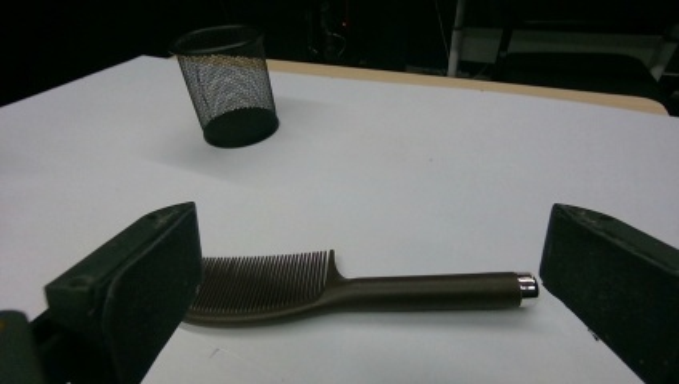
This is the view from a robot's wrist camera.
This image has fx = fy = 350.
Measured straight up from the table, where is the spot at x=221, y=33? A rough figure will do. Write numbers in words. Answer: nine centimetres
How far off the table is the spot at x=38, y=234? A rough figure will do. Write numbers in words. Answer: zero centimetres
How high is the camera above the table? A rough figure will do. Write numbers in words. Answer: eighteen centimetres
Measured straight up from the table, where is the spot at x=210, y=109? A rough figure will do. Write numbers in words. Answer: four centimetres
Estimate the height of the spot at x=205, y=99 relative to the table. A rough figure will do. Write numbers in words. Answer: five centimetres
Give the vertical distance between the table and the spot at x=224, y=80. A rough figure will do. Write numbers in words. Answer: seven centimetres
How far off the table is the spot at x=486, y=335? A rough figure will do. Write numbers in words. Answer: zero centimetres
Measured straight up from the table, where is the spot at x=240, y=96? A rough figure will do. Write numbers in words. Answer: five centimetres
